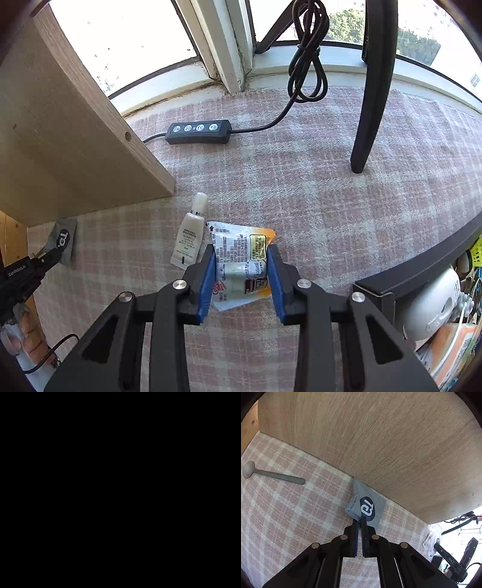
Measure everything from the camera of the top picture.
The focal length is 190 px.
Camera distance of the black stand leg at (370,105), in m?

approximately 0.090 meters

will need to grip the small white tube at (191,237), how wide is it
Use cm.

approximately 2.2 centimeters

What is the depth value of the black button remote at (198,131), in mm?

approximately 164 millimeters

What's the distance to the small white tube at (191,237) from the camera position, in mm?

approximately 150 millimeters

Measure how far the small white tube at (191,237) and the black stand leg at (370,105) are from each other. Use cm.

approximately 17.2 centimeters

